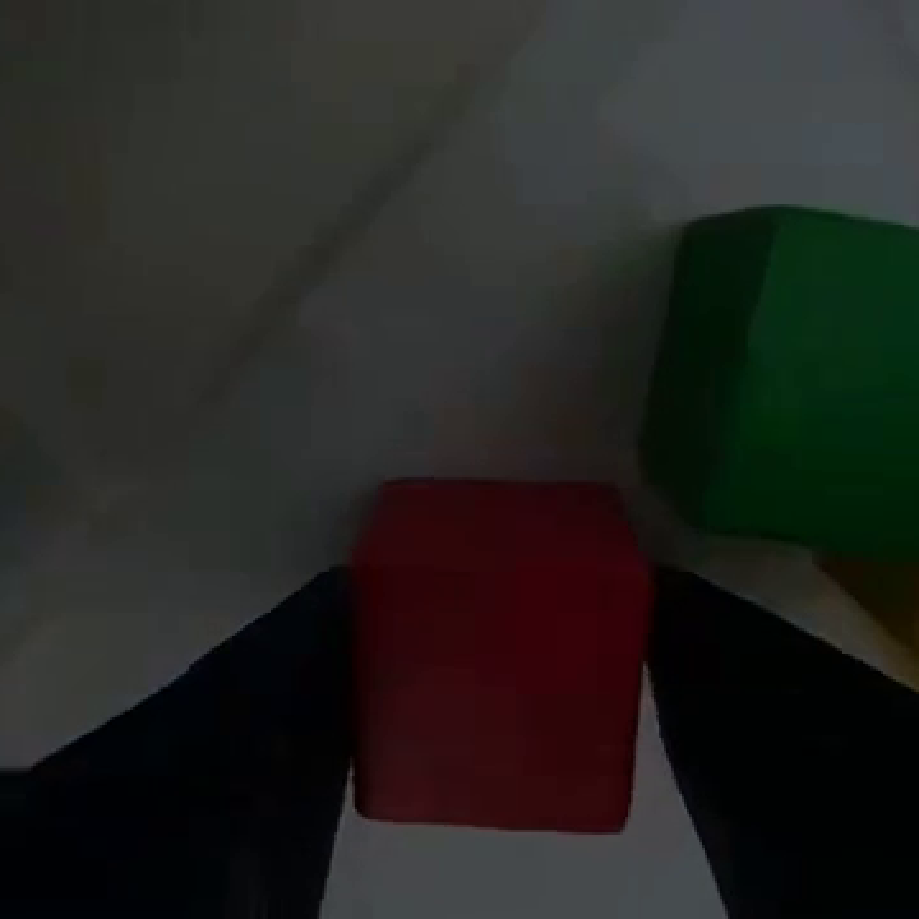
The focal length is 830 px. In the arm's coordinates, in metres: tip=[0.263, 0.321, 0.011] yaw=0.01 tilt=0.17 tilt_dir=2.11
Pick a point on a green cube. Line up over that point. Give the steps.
Green cube: at (879, 345)
Where the gripper would land: (516, 611)
Offset right in the image ≈ 0.030 m
Offset up in the image ≈ 0.037 m
Image right, in the arm's axes = (cos(yaw), sin(yaw)) = (cos(0.01), sin(0.01)) = (1.000, 0.010)
Image up, in the arm's axes = (-sin(yaw), cos(yaw)) = (-0.010, 1.000)
Move = offset right · image right + offset up · image up = 0.030 · (1.000, 0.010) + 0.037 · (-0.010, 1.000) = (0.030, 0.037) m
New position = tip + move = (0.263, 0.321) + (0.030, 0.037) = (0.293, 0.358) m
Length of the move = √(0.030² + 0.037²) = 0.048 m
Lined up before the move (within 0.02 m)? 0.048 ≥ 0.02, so no
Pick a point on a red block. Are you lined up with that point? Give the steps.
Red block: at (499, 578)
Where the gripper would land: (516, 611)
Offset right in the image ≈ -0.002 m
Offset up in the image ≈ 0.014 m
Image right, in the arm's axes = (cos(yaw), sin(yaw)) = (cos(0.01), sin(0.01)) = (1.000, 0.010)
Image up, in the arm's axes = (-sin(yaw), cos(yaw)) = (-0.010, 1.000)
Move = offset right · image right + offset up · image up = -0.002 · (1.000, 0.010) + 0.014 · (-0.010, 1.000) = (-0.002, 0.014) m
New position = tip + move = (0.263, 0.321) + (-0.002, 0.014) = (0.261, 0.335) m
Length of the move = √((-0.002)² + 0.014²) = 0.014 m
Lined up (within 0.02 m)? 0.014 < 0.02, so yes
